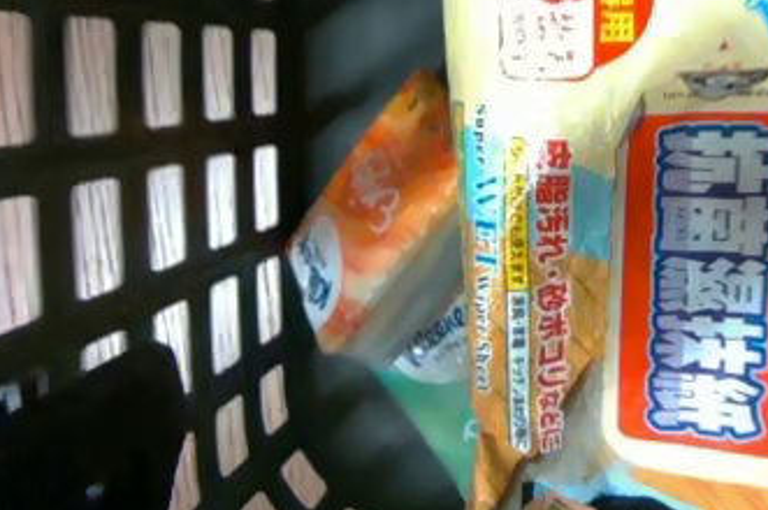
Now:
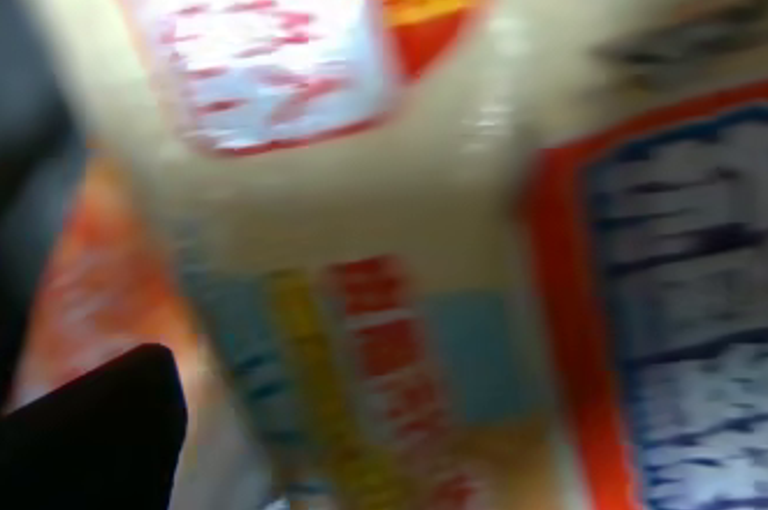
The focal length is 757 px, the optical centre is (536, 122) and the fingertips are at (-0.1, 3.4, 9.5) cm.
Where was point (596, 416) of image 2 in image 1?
[638, 281]
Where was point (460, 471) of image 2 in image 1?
[563, 283]
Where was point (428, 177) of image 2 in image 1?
[596, 111]
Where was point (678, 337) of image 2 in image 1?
[692, 244]
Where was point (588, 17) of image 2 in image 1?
[681, 59]
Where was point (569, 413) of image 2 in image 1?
[623, 273]
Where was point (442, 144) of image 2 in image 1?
[605, 98]
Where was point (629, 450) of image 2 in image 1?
[652, 312]
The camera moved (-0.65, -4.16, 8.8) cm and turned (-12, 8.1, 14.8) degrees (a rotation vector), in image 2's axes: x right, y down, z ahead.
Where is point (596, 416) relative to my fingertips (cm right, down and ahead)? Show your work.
Match in image 1: (638, 281)
Lens distortion: small
Without the rotation = (638, 281) rotated by (12, -8.1, -14.8) degrees = (546, 104)
Shift in y = 104 - 416 = -312 px
Pixels from centre = 104 - 122 = -18 px
Depth = (focal length × move down - pixels from centre × move ahead) / shift = (757 × (-4.16) - (-18) × 8.8) / (-312) = (-3149.12 - (-158.4)) / (-312) = -2990.72 / (-312) = 9.6 cm
Right of the camera = (x - centre x) × depth / focal length = (596 - 536) × 9.6 / 757 = 0.8 cm
Down from the camera = (y - centre y) × depth / focal length = (416 - 122) × 9.6 / 757 = 3.7 cm
Offset = (right, down, depth) - fingertips = (0.8, 3.7, 9.6) - (-0.1, 3.4, 9.5) = (0.9, 0.3, 0.1) cm
Between the fingers? yes
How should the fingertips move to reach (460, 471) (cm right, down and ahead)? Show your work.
Match in image 1: (563, 283)
Lens distortion: small
Without the rotation = (563, 283) rotated by (12, -8.1, -14.8) degrees = (476, 125)
Shift in y = 125 - 471 = -346 px
Pixels from centre = 125 - 122 = 3 px
Depth = (focal length × move down - pixels from centre × move ahead) / shift = (757 × (-4.16) - 3 × 8.8) / (-346) = (-3149.12 - 26.4) / (-346) = -3175.52 / (-346) = 9.2 cm
Right of the camera = (x - centre x) × depth / focal length = (460 - 536) × 9.2 / 757 = -0.9 cm
Down from the camera = (y - centre y) × depth / focal length = (471 - 122) × 9.2 / 757 = 4.2 cm
Offset = (right, down, depth) - fingertips = (-0.9, 4.2, 9.2) - (-0.1, 3.4, 9.5) = (-0.8, 0.8, -0.3) cm
Between the fingers? yes
